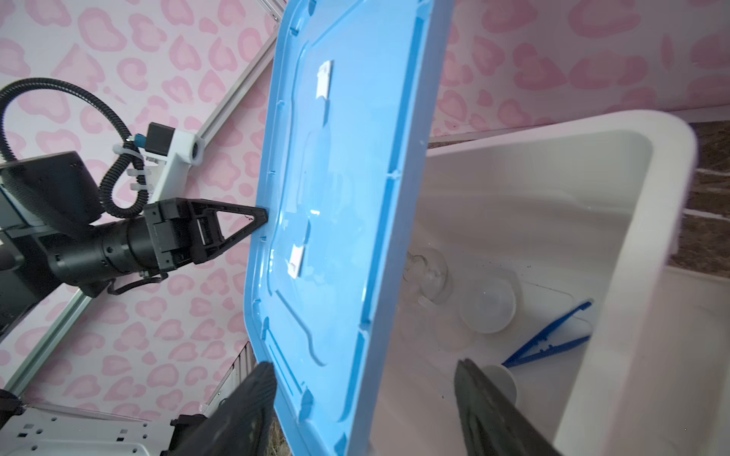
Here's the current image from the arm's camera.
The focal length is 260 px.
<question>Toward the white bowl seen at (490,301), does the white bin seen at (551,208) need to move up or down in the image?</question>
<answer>Down.</answer>
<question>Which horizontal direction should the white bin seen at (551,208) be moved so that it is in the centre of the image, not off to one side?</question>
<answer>Left.</answer>
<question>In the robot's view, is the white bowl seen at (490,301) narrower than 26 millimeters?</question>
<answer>No.</answer>
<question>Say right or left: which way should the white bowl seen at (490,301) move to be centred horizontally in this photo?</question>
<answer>Left.</answer>
